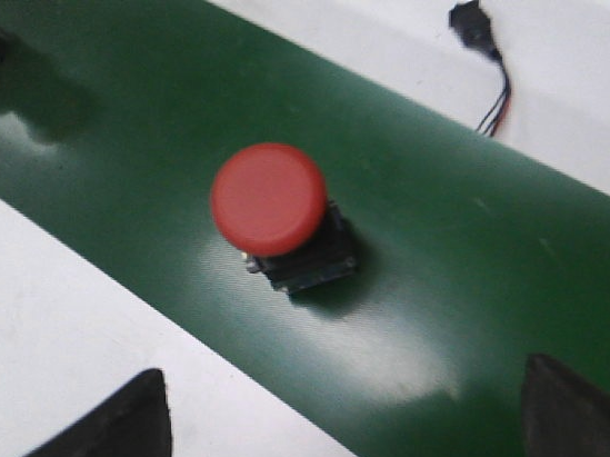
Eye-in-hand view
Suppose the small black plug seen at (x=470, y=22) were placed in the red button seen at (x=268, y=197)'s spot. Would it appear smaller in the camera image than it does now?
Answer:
No
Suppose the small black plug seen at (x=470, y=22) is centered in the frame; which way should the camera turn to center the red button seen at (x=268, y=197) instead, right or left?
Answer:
Left
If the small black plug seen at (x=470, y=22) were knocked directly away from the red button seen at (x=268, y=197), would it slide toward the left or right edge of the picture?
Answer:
Right
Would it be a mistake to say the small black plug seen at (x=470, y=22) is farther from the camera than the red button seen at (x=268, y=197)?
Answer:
No
